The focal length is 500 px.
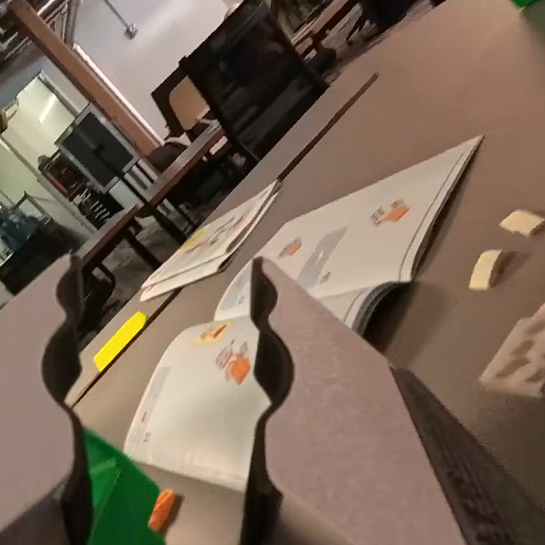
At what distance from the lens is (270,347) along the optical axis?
0.346 ft

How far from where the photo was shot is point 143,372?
414 mm

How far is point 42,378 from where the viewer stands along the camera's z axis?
82mm

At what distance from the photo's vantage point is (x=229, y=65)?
2.122 metres

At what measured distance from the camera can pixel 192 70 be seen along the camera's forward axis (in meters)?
2.041

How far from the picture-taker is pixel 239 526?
0.654 ft

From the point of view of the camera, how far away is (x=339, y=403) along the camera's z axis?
0.088 meters
